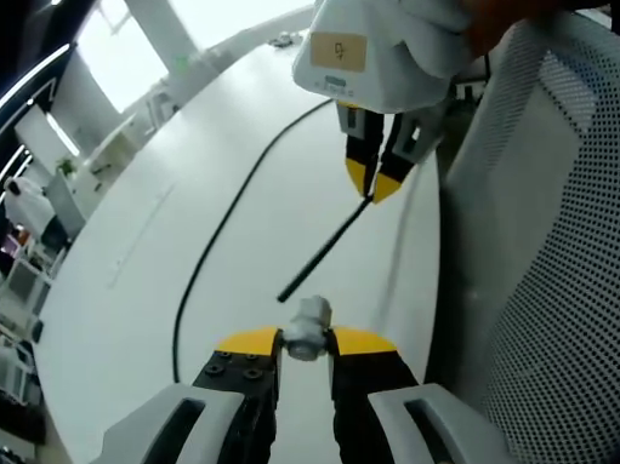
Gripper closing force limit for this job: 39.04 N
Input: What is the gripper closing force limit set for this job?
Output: The gripper closing force limit is 39.04 N.
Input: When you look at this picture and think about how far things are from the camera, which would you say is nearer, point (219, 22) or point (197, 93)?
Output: Point (197, 93) sits closer.
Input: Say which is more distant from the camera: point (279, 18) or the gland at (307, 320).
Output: It would be point (279, 18).
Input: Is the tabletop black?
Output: No, it is white.
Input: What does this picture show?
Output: Two grippers with yellow-tipped jaws work over a white table, one holding a small grey fitting and the other a thin black cable.
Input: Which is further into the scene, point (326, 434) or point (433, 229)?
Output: I'd go with point (433, 229).
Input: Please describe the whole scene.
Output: A wide, tilted view looks across a white tabletop in a bright room with large windows. A gripper at the bottom holds a small grey part, while another at the upper right holds a black cable end. A grey mesh surface is on the right, and a person in light clothing is in the background on the left.
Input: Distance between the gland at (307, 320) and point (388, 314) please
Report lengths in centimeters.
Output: Looks like 13.1 cm.
